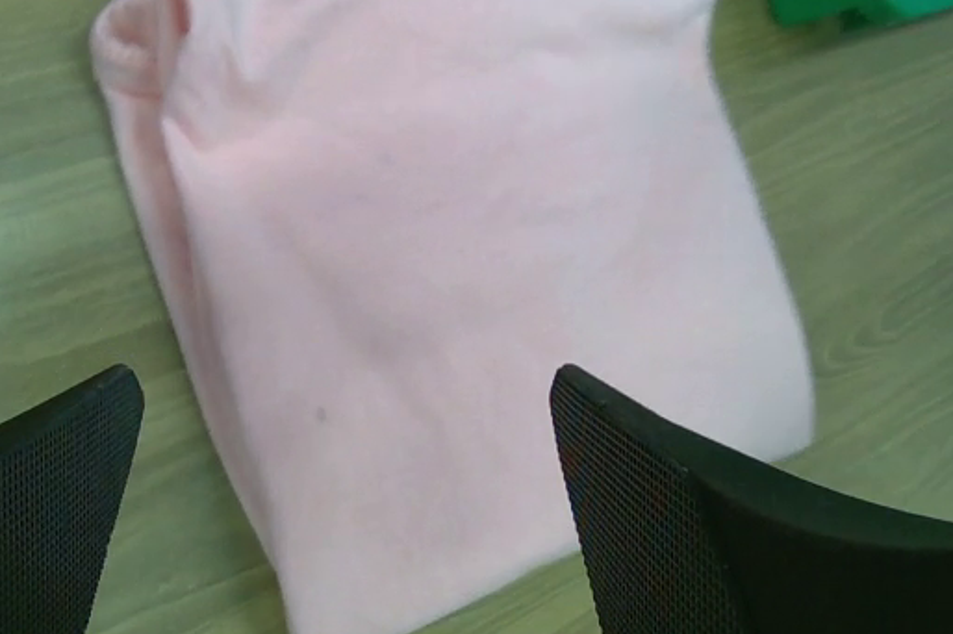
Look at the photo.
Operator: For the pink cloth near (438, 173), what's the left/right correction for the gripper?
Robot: 2.9 centimetres to the right.
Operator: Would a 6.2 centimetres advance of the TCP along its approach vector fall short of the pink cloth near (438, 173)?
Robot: Yes.
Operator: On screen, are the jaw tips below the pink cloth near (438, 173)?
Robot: Yes.
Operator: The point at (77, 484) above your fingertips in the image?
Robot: No.
